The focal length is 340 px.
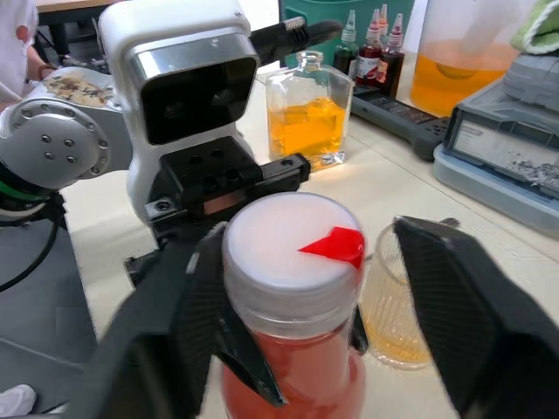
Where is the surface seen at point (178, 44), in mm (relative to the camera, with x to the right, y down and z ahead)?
(-30, -48, 101)

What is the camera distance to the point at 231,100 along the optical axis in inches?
5.03

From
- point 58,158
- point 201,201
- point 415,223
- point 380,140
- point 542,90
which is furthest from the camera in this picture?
point 380,140

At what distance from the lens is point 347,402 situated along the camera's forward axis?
0.123 meters

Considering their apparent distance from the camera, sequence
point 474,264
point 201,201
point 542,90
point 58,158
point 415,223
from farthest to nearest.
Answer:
1. point 542,90
2. point 58,158
3. point 201,201
4. point 415,223
5. point 474,264

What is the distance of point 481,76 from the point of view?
49.7cm

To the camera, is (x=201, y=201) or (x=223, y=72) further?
(x=201, y=201)

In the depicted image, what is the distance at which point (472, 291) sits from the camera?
6.5 centimetres

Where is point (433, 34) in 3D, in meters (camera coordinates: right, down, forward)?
(0.229, -0.259, 0.508)

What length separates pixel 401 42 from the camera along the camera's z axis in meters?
0.544

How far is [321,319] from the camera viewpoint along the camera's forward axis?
0.083 meters

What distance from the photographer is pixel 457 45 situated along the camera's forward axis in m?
0.487

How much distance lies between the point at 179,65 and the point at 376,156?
0.417 meters

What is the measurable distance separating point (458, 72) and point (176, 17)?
520 mm

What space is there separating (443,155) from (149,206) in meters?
0.385

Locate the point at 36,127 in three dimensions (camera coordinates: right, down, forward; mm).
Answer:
(-134, -44, 185)

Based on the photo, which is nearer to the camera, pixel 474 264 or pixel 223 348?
pixel 474 264

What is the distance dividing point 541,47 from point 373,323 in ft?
1.122

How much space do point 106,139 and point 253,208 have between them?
141 millimetres

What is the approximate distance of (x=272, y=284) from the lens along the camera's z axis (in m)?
0.077

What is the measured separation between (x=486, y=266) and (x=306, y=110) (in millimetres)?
353

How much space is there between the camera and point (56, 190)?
23.3cm

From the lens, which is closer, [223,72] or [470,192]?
[223,72]
